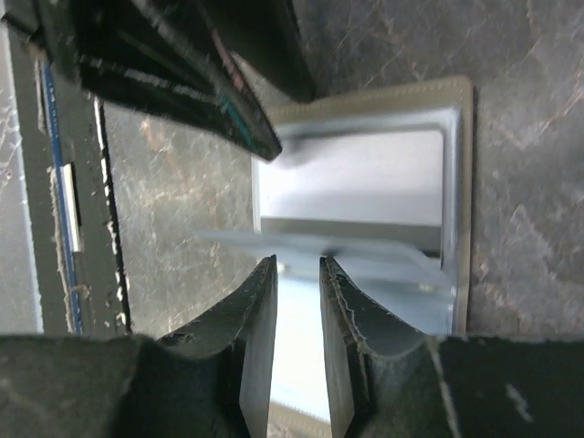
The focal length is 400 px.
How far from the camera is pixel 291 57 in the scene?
16.5cm

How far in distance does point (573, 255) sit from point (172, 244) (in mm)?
207

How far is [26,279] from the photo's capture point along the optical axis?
1.165ft

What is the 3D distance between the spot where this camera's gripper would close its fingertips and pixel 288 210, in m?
0.052

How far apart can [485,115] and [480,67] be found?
0.061 ft

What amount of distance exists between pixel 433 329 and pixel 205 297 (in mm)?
132

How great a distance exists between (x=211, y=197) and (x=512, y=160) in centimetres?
15.4

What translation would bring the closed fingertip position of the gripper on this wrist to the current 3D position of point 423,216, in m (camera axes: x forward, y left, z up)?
(0.010, -0.052, 0.018)

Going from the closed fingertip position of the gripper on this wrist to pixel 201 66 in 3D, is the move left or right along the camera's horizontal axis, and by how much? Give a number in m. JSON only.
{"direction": "left", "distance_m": 0.031}

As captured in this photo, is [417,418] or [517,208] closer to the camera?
[417,418]

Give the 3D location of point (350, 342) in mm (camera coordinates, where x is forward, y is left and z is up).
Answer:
(70, -11, -22)

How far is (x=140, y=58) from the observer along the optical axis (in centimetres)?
14.0

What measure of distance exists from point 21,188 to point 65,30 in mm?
289

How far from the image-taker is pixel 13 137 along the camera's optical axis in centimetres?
35.9

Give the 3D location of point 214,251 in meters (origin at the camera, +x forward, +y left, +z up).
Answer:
(0.229, 0.044, -0.019)

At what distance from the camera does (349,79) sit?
17.8 centimetres

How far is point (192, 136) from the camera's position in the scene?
0.236 meters

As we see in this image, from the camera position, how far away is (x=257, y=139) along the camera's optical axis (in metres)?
0.158

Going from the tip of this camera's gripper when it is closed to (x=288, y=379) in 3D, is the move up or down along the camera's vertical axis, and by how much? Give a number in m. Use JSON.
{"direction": "down", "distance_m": 0.064}

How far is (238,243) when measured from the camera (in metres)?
0.218

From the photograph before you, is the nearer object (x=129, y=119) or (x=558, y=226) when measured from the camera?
(x=558, y=226)

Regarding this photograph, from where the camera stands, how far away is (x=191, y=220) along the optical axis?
239 mm

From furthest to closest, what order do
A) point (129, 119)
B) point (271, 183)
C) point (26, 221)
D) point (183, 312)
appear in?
1. point (26, 221)
2. point (129, 119)
3. point (183, 312)
4. point (271, 183)

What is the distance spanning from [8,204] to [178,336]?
0.380m

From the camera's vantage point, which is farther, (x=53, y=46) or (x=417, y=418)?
(x=53, y=46)

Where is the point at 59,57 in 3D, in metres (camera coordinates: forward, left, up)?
(0.137, 0.080, 0.055)

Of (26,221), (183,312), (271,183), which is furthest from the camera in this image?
(26,221)
